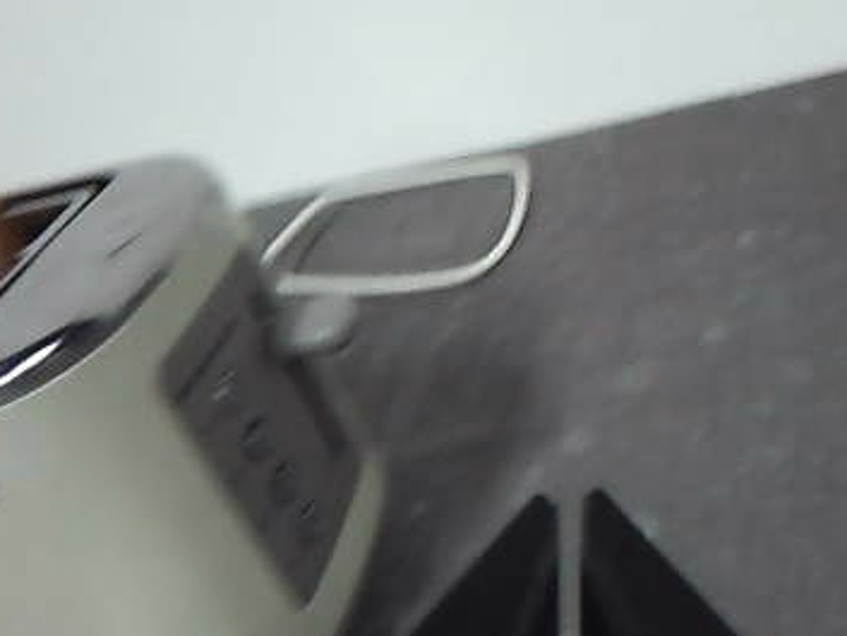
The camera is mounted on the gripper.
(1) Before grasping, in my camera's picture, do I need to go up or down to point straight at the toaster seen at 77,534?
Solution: Down.
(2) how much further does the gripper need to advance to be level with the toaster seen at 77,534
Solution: 167 mm.
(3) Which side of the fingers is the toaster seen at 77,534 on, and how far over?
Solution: Left by 144 mm.
